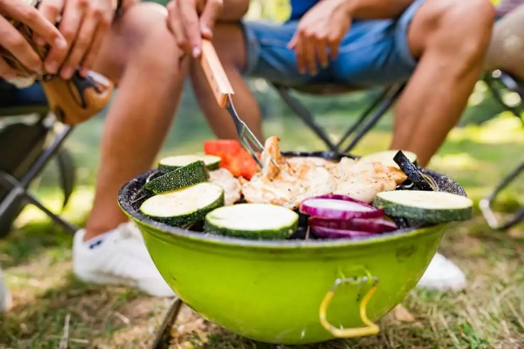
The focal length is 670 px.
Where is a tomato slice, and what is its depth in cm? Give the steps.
Position in the image: (232, 157)
Endpoints: (206, 141), (255, 172)
Span in pixels = √((255 − 206)² + (172 − 141)²) = 58 px
Physical span ≈ 6.7 cm
Depth = focal length × physical span / span in pixels = 670 × 6.7 / 58 = 77.4 cm
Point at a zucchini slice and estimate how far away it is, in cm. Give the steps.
Position in the image: (424, 205)
Endpoints: (374, 202), (471, 209)
Span in pixels = √((471 − 374)² + (209 − 202)²) = 97 px
Physical span ≈ 8.6 cm
Depth = focal length × physical span / span in pixels = 670 × 8.6 / 97 = 59.4 cm
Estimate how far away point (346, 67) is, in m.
1.06
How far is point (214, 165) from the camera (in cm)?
73.8
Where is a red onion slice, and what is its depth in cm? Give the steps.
Position in the image: (355, 224)
Endpoints: (308, 222), (397, 227)
Span in pixels = √((397 − 308)² + (227 − 222)²) = 89 px
Physical span ≈ 7.9 cm
Depth = focal length × physical span / span in pixels = 670 × 7.9 / 89 = 59.5 cm
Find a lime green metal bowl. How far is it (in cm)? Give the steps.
Position in the image: (288, 276)
Endpoints: (157, 268), (414, 283)
Span in pixels = √((414 − 157)² + (283 − 268)²) = 257 px
Physical span ≈ 22.6 cm
Depth = focal length × physical span / span in pixels = 670 × 22.6 / 257 = 58.9 cm
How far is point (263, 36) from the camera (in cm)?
106.3
